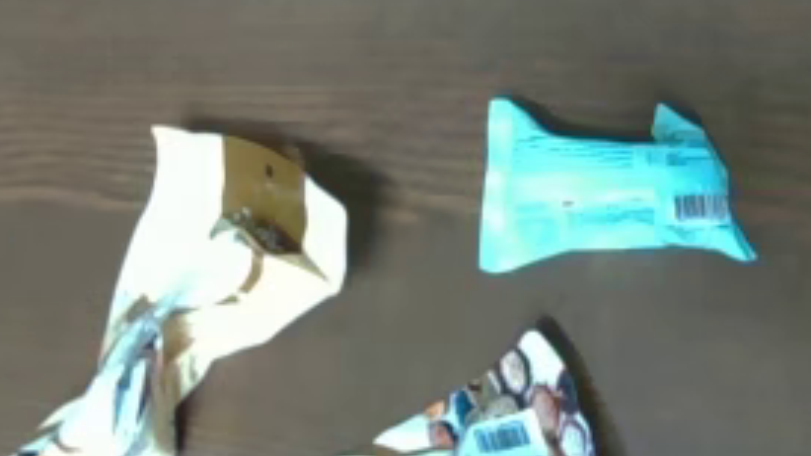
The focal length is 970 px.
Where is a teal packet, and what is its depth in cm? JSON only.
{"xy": [584, 193], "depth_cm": 44.2}
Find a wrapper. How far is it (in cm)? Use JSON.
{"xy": [235, 253], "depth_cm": 47.5}
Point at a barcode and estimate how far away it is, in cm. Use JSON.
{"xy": [702, 205], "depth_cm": 42.7}
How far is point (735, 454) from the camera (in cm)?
41.6
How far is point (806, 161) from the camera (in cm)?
45.4
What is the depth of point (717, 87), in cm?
48.2
